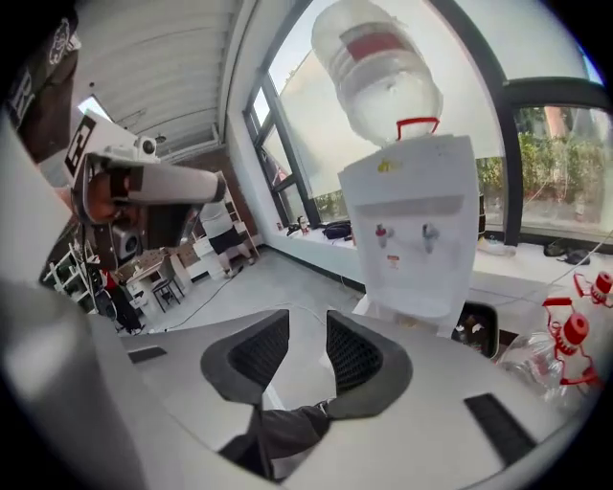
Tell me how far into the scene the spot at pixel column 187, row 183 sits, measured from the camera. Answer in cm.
8.4
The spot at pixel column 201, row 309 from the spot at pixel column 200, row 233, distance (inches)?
63.9
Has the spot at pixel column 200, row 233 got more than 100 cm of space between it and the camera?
Yes.
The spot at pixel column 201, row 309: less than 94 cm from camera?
No.
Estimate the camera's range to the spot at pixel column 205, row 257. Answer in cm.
224.7
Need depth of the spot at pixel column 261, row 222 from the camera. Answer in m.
2.707
